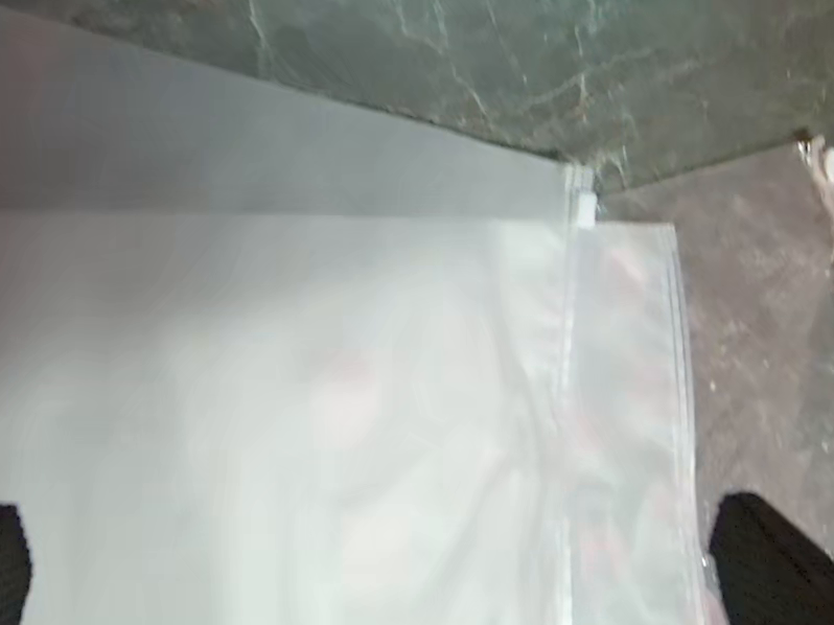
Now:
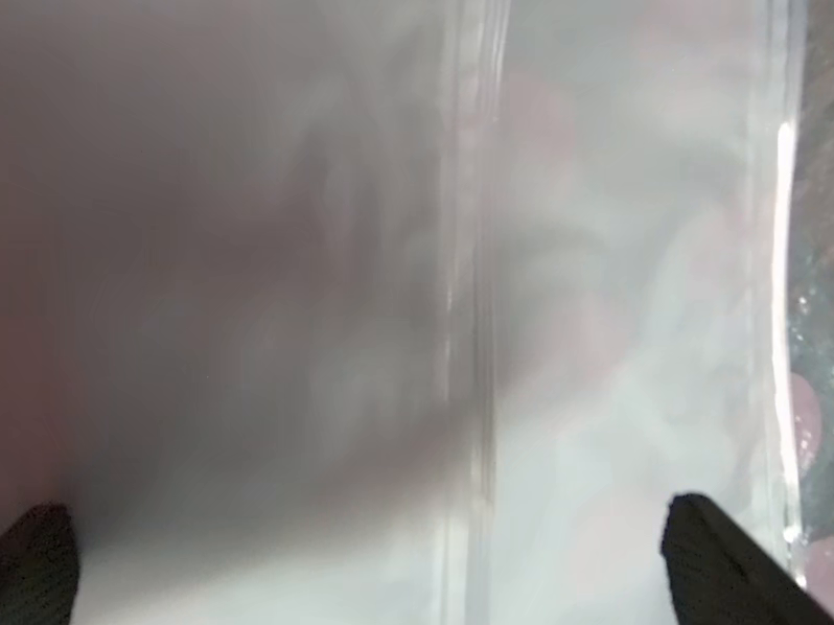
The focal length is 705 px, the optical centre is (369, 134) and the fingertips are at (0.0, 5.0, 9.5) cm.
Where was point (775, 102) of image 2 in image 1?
[684, 429]
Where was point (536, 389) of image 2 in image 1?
[585, 573]
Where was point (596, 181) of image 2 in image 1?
[609, 458]
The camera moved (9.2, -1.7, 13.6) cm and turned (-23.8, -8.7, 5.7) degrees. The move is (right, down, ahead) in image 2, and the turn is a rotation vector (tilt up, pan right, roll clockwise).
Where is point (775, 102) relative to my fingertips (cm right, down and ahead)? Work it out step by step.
Same point in image 1: (684, 429)
Lens distortion: small, but non-square pixels can throw off triangulation
Depth ≈ 13.2 cm
Right of the camera = (x − centre x) × depth / focal length = (775 − 369) × 13.2 / 705 = 7.6 cm
Down from the camera = (y − centre y) × depth / focal length = (102 − 134) × 13.2 / 705 = -0.6 cm
From the fingertips = (right, down, depth) − fingertips = (7.6, -0.6, 13.2) − (0.0, 5.0, 9.5) = (7.6, -5.6, 3.7) cm
Between the fingers? no
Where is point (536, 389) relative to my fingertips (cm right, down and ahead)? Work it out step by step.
Same point in image 1: (585, 573)
Lens distortion: small, but non-square pixels can throw off triangulation
Depth ≈ 12.2 cm
Right of the camera ≈ 2.9 cm
Down from the camera ≈ 4.1 cm
From the fingertips = (right, down, depth) − fingertips = (2.9, 4.1, 12.2) − (0.0, 5.0, 9.5) = (2.9, -0.9, 2.7) cm
Between the fingers? no
